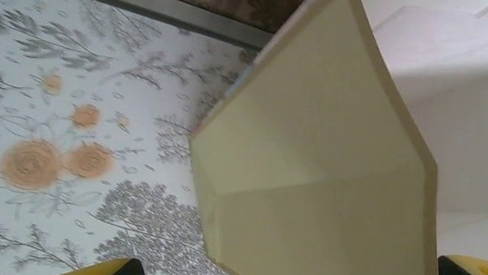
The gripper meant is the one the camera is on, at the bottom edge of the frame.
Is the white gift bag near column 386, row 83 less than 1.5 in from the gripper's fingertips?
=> No.
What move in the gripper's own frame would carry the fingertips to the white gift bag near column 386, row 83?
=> 0.9 in to the right / 1.9 in up / 0.5 in forward.
